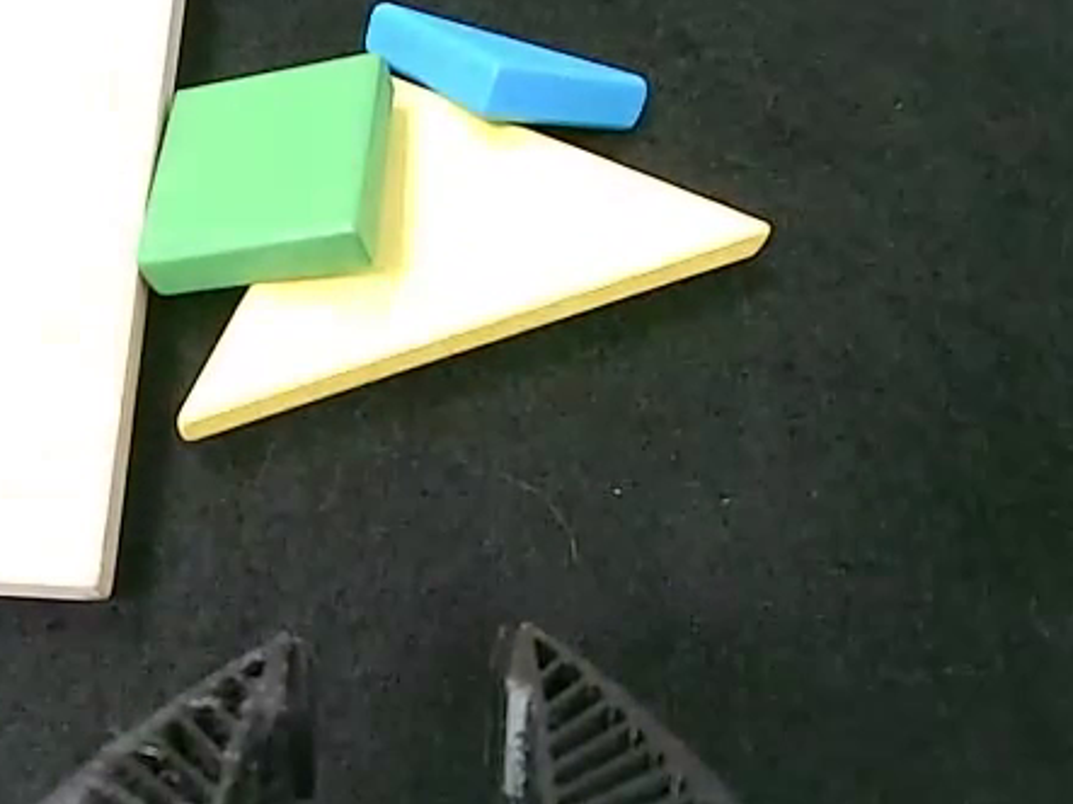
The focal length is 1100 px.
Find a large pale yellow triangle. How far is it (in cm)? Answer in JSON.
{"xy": [500, 260], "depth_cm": 17.5}
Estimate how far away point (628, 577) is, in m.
0.17
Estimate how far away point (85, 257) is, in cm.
16.9
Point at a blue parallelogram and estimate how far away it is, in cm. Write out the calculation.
Pixel: (507, 69)
Edge pixels: (363, 38), (637, 118)
Apparent size = √((637 − 363)² + (118 − 38)²) = 285 px
Actual size ≈ 4.8 cm
Depth = focal length × actual size / apparent size = 1100 × 4.8 / 285 = 18.5 cm
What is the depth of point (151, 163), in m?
0.17
